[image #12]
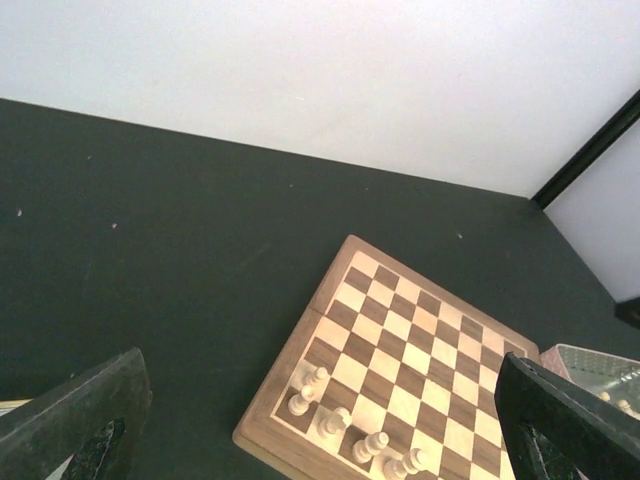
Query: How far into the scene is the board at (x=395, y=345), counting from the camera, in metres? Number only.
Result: 0.413
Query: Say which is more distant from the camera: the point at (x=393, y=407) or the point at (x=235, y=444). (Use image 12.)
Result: point at (x=393, y=407)
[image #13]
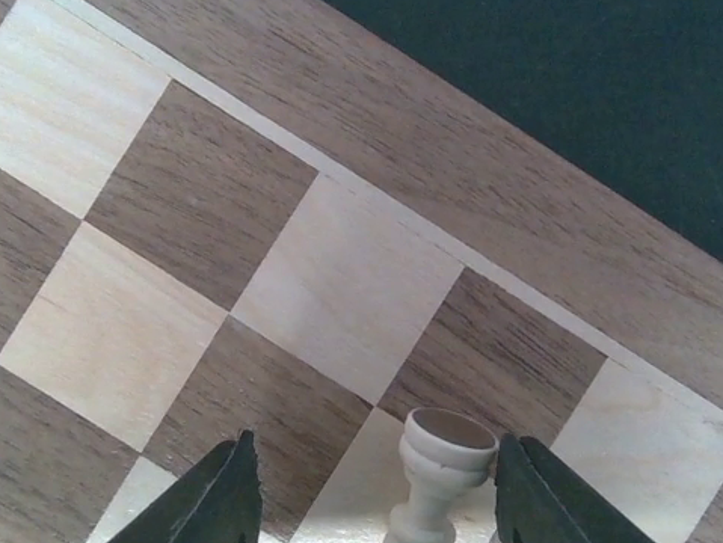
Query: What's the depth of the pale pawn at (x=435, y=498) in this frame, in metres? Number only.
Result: 0.093
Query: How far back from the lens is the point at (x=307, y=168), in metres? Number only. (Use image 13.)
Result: 0.103
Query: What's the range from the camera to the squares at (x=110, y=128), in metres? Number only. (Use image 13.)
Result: 0.102
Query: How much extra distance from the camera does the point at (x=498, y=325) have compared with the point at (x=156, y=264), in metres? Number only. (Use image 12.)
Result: 0.103
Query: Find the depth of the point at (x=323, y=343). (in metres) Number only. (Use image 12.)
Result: 0.381
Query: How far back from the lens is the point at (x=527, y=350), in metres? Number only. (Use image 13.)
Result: 0.104
